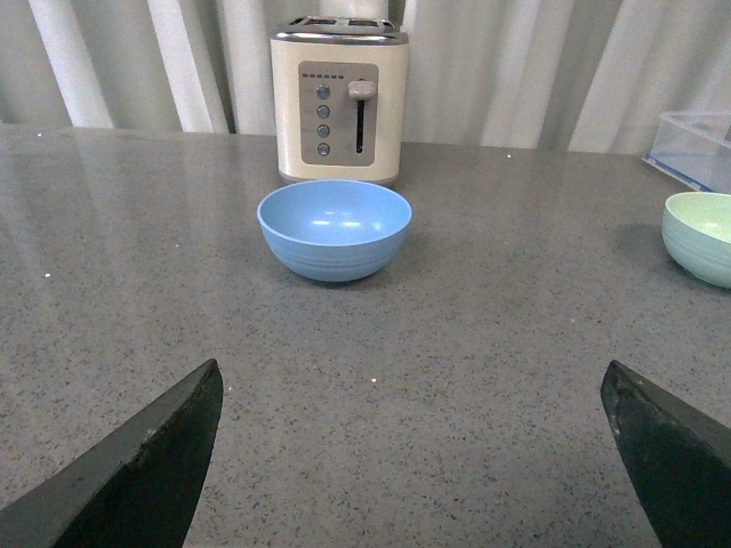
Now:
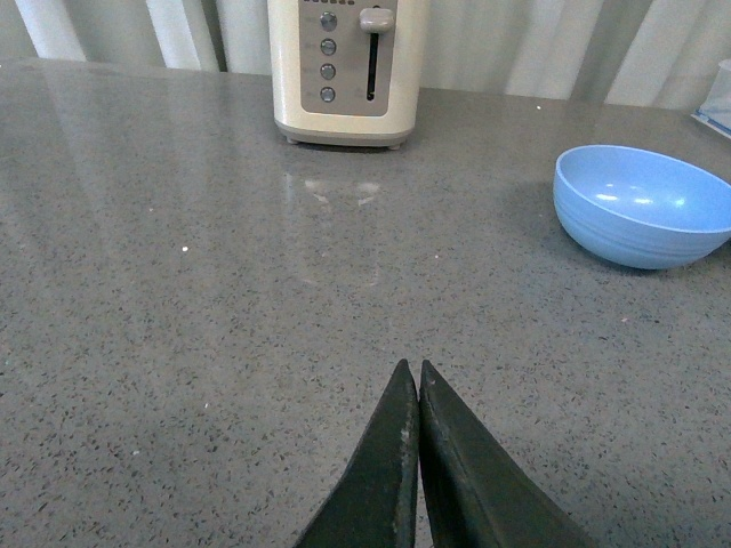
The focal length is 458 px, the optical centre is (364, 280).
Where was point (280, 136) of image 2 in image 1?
[283, 185]
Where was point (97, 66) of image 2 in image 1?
[124, 132]
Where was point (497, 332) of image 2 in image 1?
[466, 332]
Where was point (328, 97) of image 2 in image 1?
[324, 151]
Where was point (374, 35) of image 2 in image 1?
[360, 102]
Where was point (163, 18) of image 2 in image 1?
[182, 92]
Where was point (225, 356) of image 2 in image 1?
[243, 354]
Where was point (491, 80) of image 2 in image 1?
[467, 134]
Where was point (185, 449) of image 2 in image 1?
hidden
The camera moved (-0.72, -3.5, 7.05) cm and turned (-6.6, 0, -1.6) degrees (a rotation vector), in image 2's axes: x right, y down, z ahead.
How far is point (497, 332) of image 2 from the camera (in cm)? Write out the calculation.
Same point in image 1: (466, 332)
Lens distortion: small
With the camera's turn undone = (466, 332) rotated by (6.6, 0, 1.6) degrees = (465, 282)
Shift in y = 282 - 332 = -50 px
Pixels from centre = 282 - 280 = 2 px
Depth = (focal length * move down - pixels from centre * move ahead) / shift = (458 * (-3.5) - 2 * 7.05) / (-50) = (-1603 - 14.1) / (-50) = -1617.1 / (-50) = 32.3 cm
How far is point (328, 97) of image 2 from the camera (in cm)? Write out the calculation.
Same point in image 1: (324, 151)
Lens distortion: small
With the camera's turn undone = (324, 151) rotated by (6.6, 0, 1.6) degrees = (327, 91)
Shift in y = 91 - 97 = -6 px, too small to triangulate
Depth: about 44.5 cm
